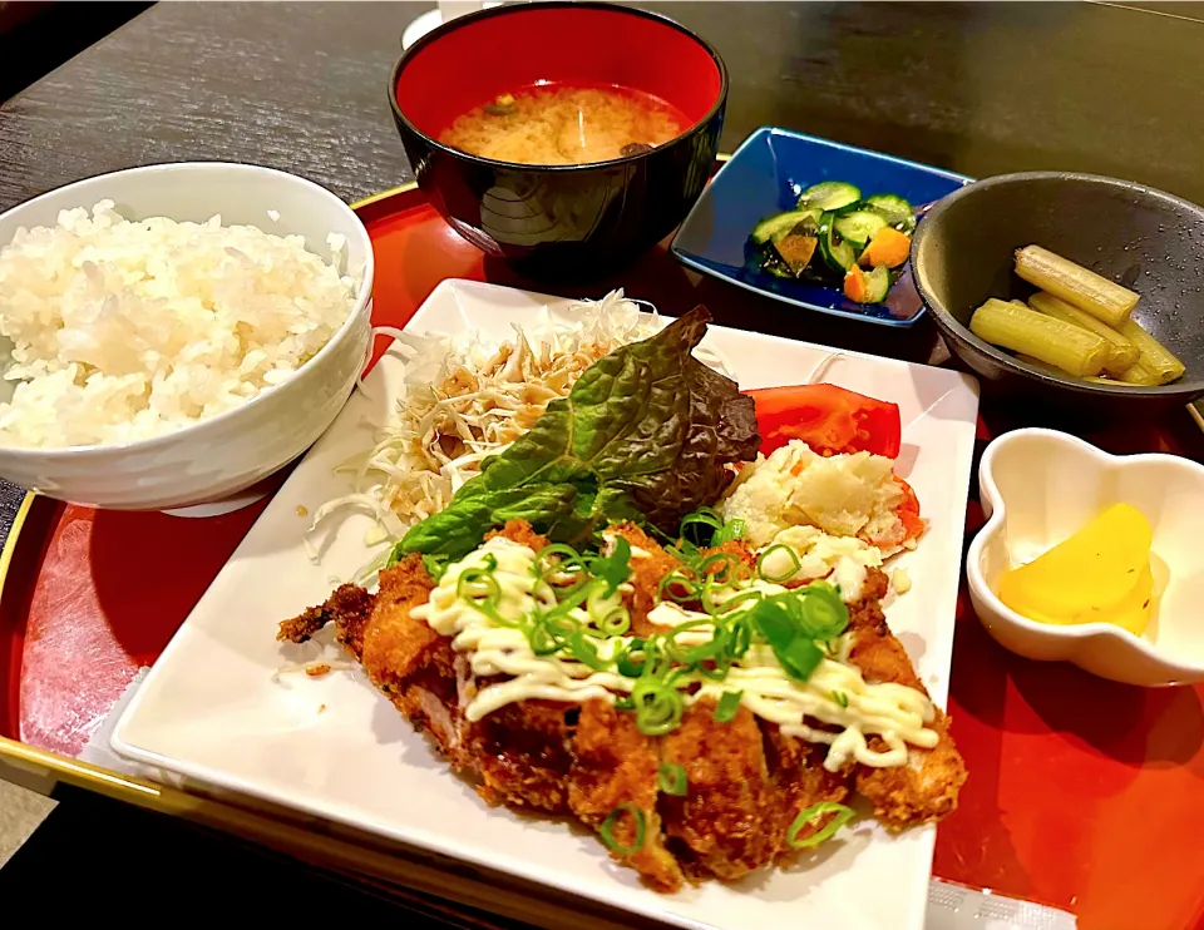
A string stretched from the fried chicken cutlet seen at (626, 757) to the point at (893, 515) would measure 122 millimetres.
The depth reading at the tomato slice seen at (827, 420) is 390 millimetres.
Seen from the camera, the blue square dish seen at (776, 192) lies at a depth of 509 millimetres.
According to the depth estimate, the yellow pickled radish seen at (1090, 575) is 344 millimetres from the camera.
